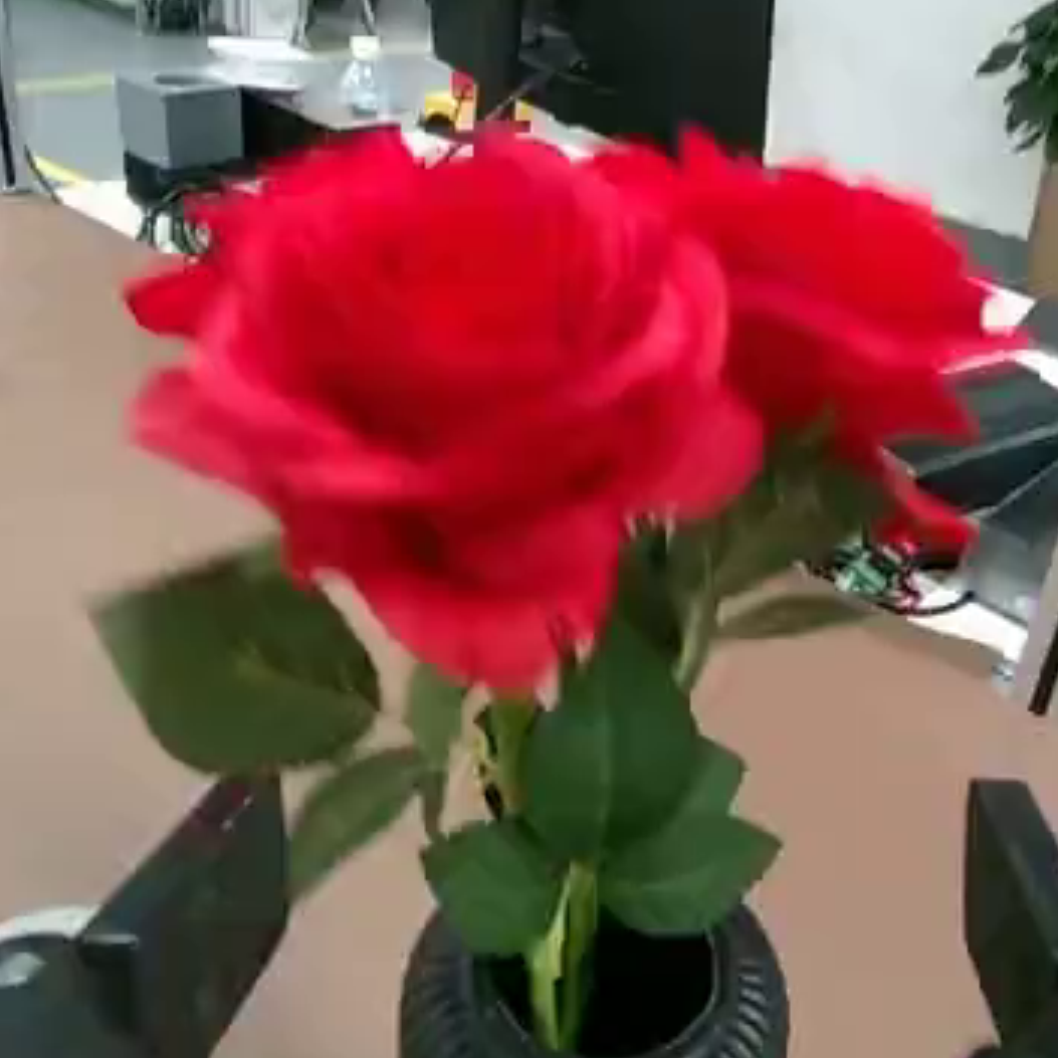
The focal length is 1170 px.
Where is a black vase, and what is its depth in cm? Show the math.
Pixel: (685, 1017)
Edges: (402, 1014), (788, 1014)
Apparent size = 788 - 402 = 386 px
Real size: about 8.2 cm
Depth = focal length * real size / apparent size = 1170 * 8.2 / 386 = 24.9 cm
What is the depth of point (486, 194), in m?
0.194
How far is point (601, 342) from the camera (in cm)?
18.7
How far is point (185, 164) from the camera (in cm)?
123.9
